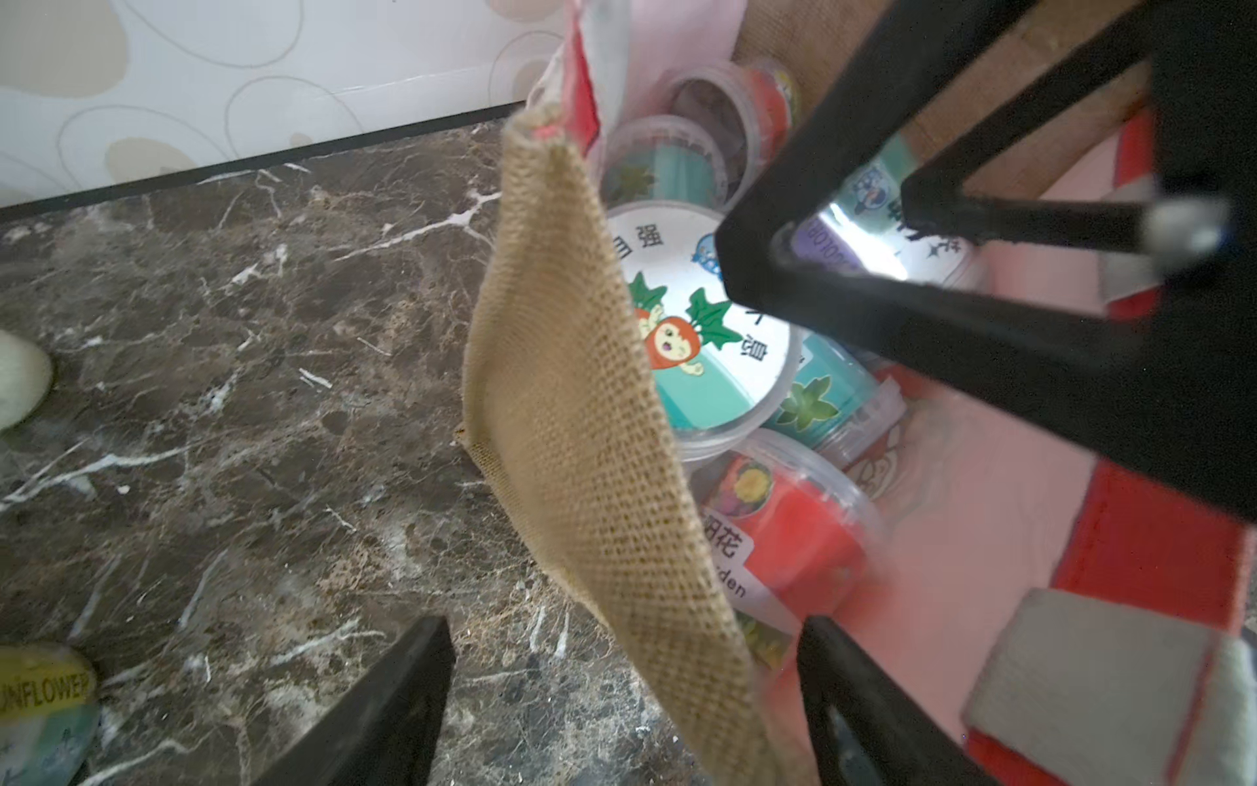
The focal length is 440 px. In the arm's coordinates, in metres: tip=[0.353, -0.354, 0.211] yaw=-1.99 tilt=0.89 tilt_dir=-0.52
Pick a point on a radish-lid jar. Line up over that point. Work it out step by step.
Radish-lid jar: pixel (706, 326)
Spot straight below the gripper: (585, 612)
Error right in the picture: about 0.028 m
Error up in the picture: about 0.080 m
Picture right, in the arm's axes = (cos(yaw), sin(yaw)) = (cos(-1.99), sin(-1.99)) = (-0.407, -0.913)
Picture up, in the arm's axes = (-sin(yaw), cos(yaw)) = (0.913, -0.407)
Move = error right * picture right + error up * picture up = 0.028 * (-0.407, -0.913) + 0.080 * (0.913, -0.407) = (0.062, -0.058) m
New position = tip + move = (0.353, -0.354) + (0.062, -0.058) = (0.415, -0.412) m
Length of the move = sqrt(0.062^2 + (-0.058)^2) = 0.085 m
Lined up already (within 0.02 m)? 0.085 >= 0.02, so no
